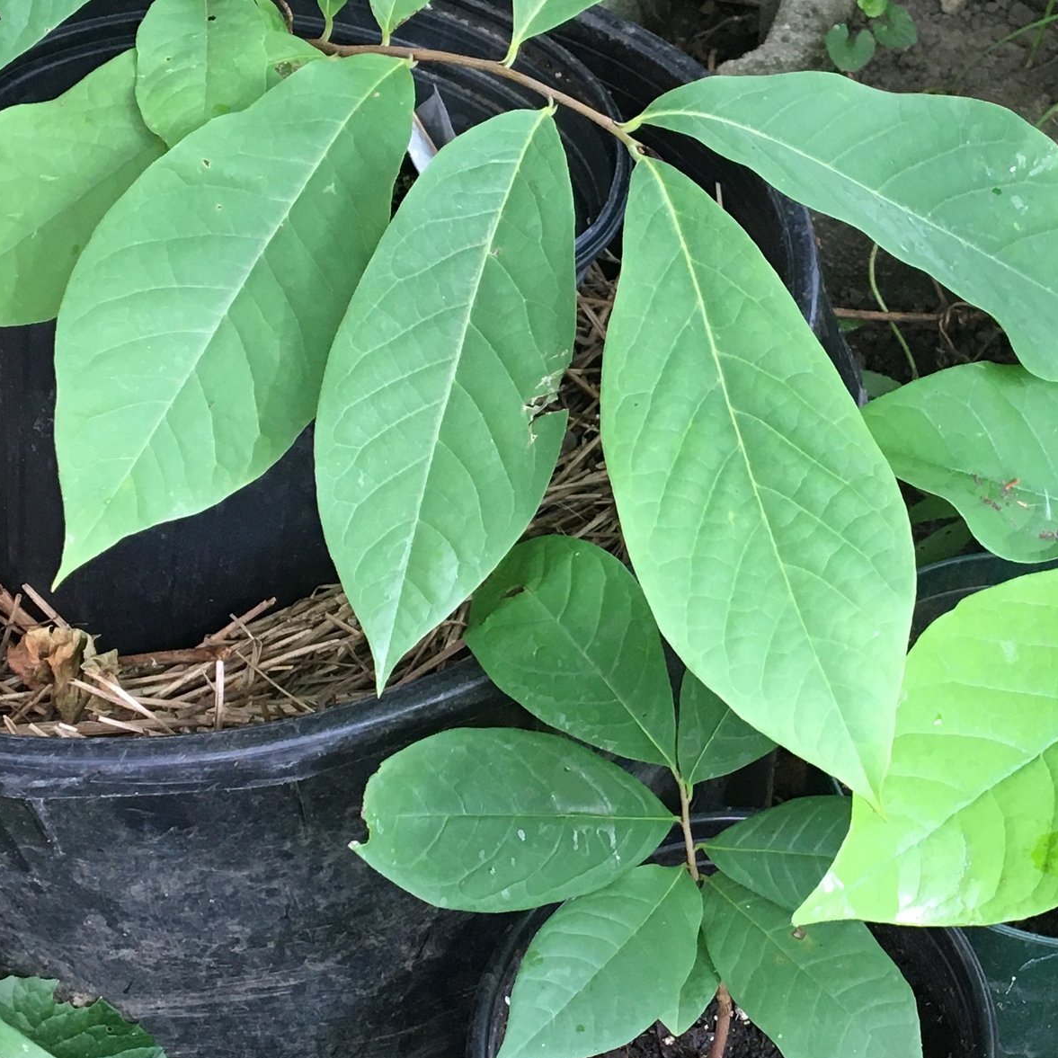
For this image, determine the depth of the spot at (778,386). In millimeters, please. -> 659 mm
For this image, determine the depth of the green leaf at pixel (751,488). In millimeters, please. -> 654 mm
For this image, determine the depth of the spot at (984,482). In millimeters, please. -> 722 mm
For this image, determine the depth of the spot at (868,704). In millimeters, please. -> 629 mm
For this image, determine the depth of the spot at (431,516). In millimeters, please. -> 654 mm
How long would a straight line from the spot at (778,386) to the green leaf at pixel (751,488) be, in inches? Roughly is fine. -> 1 in
